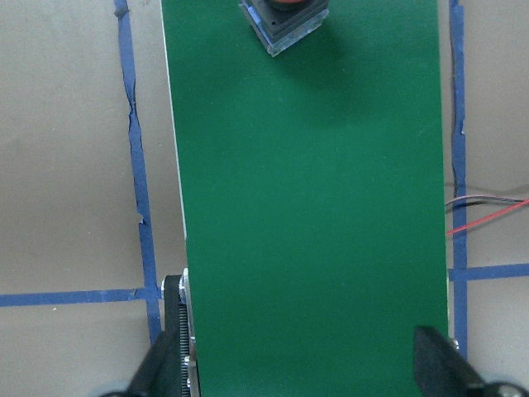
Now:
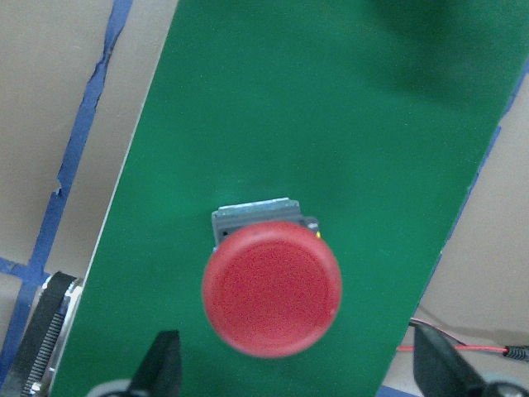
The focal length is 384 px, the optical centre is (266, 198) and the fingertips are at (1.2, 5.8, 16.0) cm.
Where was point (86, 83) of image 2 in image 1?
[127, 132]
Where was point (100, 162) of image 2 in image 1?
[163, 187]
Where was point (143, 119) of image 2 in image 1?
[178, 137]
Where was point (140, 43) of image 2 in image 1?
[152, 85]
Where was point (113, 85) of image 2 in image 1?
[147, 124]
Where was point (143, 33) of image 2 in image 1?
[150, 77]
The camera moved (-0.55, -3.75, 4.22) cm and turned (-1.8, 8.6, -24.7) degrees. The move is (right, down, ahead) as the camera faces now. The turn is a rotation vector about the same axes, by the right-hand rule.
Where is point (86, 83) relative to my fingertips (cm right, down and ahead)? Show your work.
In image 1: (127, 132)
Lens distortion: small
With the camera's turn undone = (127, 132) rotated by (1.8, -8.6, 24.7) degrees = (105, 47)
Parallax in y = 47 - 83 = -36 px
Pixels from centre = 47 - 198 = -151 px
Depth = (focal length × move down - pixels from centre × move ahead) / parallax = (384 × (-3.75) - (-151) × 4.22) / (-36) = (-1440 - (-637.22)) / (-36) = -802.78 / (-36) = 22.3 cm
Right of the camera = (x - centre x) × depth / focal length = (86 - 266) × 22.3 / 384 = -10.5 cm
Down from the camera = (y - centre y) × depth / focal length = (83 - 198) × 22.3 / 384 = -6.7 cm
Offset = (right, down, depth) - fingertips = (-10.5, -6.7, 22.3) - (1.2, 5.8, 16.0) = (-11.7, -12.5, 6.3) cm
Between the fingers? no
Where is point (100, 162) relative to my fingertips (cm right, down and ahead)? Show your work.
In image 1: (163, 187)
Lens distortion: small
With the camera's turn undone = (163, 187) rotated by (1.8, -8.6, 24.7) degrees = (117, 117)
Parallax in y = 117 - 162 = -45 px
Pixels from centre = 117 - 198 = -81 px
Depth = (focal length × move down - pixels from centre × move ahead) / parallax = (384 × (-3.75) - (-81) × 4.22) / (-45) = (-1440 - (-341.82)) / (-45) = -1098.18 / (-45) = 24.4 cm
Right of the camera = (x - centre x) × depth / focal length = (100 - 266) × 24.4 / 384 = -10.5 cm
Down from the camera = (y - centre y) × depth / focal length = (162 - 198) × 24.4 / 384 = -2.3 cm
Offset = (right, down, depth) - fingertips = (-10.5, -2.3, 24.4) - (1.2, 5.8, 16.0) = (-11.7, -8.1, 8.4) cm
Between the fingers? no
